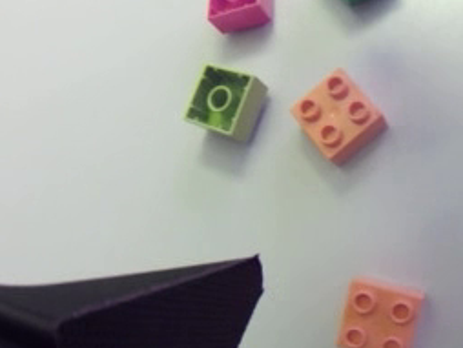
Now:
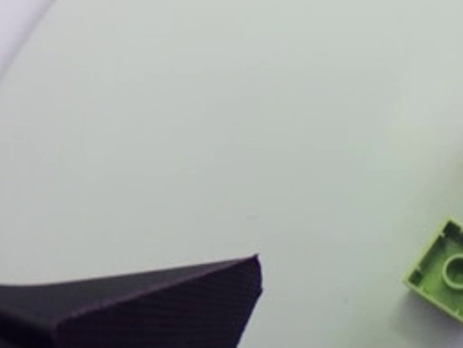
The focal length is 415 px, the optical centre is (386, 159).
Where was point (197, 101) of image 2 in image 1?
[57, 52]
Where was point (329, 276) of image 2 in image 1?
[139, 132]
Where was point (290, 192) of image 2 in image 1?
[113, 86]
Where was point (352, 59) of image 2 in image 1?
out of view
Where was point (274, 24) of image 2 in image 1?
out of view
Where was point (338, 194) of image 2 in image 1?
[139, 75]
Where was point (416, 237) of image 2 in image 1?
[186, 85]
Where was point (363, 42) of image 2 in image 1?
out of view
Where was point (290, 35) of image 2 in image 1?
out of view
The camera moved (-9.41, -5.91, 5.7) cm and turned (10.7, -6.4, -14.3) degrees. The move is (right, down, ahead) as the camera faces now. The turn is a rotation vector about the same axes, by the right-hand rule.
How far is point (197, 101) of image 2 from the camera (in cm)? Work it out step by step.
In image 1: (57, 52)
Lens distortion: too large to triangulate
Depth by eye ~ 23.1 cm
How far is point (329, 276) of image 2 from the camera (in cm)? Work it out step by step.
In image 1: (139, 132)
Lens distortion: too large to triangulate
Depth by eye ~ 17.7 cm
